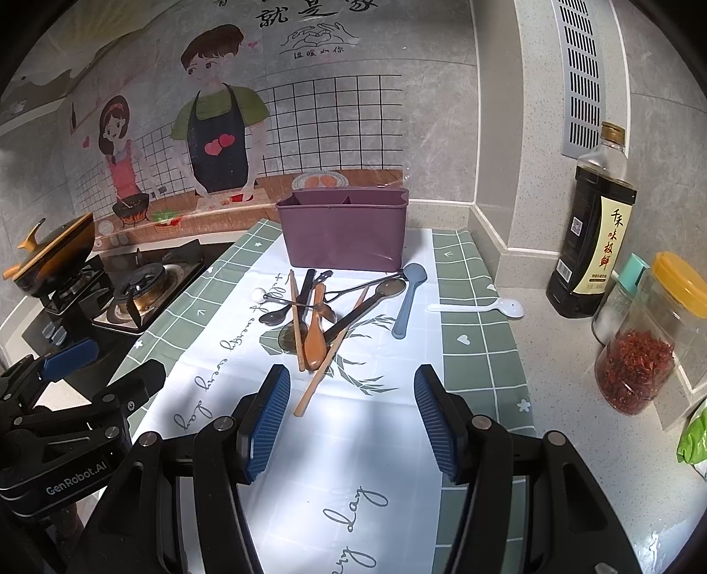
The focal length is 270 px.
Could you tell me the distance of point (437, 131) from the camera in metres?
0.415

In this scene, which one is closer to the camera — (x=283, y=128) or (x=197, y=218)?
(x=283, y=128)

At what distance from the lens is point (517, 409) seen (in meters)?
0.195

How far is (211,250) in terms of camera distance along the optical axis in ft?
1.674

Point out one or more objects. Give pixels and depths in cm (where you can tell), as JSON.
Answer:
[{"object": "gas stove", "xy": [142, 291], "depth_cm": 35.3}, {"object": "purple utensil holder", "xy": [345, 231], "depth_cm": 37.1}, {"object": "soy sauce bottle", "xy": [590, 229]}, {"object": "wooden spoon", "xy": [316, 337], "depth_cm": 29.1}, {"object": "blue spoon", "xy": [409, 297], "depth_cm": 34.8}, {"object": "white spoon", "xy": [482, 307], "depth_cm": 31.6}]

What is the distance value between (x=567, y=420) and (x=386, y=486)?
18.5 centimetres

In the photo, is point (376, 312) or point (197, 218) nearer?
point (376, 312)

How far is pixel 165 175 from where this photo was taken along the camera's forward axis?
525 millimetres

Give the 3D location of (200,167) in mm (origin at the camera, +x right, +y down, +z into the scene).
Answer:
(-357, -311, 510)

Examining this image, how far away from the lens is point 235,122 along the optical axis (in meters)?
0.441

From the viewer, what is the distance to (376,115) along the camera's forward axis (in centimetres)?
41.5

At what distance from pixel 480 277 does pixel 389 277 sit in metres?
0.134

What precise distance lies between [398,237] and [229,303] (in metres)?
0.259

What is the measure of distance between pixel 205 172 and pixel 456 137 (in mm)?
548

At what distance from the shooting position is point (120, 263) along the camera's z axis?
0.553 meters

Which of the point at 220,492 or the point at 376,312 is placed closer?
the point at 220,492

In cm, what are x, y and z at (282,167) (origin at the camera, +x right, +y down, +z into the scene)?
(-14.7, -27.3, 50.1)

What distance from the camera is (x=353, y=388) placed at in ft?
0.810
